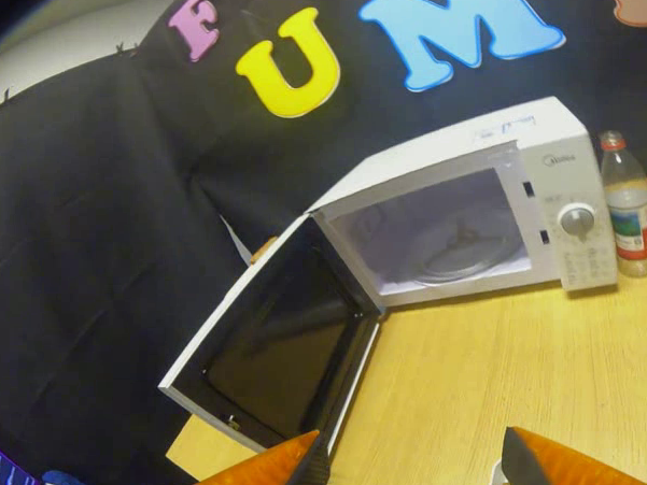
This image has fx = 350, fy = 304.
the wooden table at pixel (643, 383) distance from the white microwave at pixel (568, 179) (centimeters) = 26.0
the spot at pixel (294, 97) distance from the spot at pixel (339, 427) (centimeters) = 83.2
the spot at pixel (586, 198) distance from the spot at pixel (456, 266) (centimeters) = 25.0
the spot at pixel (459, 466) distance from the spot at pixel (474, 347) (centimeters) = 18.1
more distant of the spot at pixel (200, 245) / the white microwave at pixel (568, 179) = spot at pixel (200, 245)
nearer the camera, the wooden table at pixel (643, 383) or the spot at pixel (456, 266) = wooden table at pixel (643, 383)
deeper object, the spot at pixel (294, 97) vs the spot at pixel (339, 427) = spot at pixel (294, 97)
